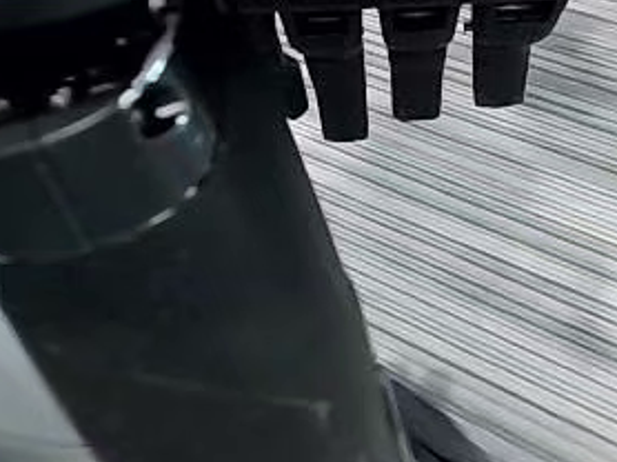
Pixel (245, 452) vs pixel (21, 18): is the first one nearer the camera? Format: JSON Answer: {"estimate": false}
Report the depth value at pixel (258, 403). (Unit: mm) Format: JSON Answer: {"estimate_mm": 79}
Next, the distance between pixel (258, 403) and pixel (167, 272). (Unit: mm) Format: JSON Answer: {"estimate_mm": 21}
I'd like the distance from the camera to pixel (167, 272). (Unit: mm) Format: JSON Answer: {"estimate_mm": 67}
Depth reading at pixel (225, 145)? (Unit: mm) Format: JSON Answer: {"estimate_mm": 66}
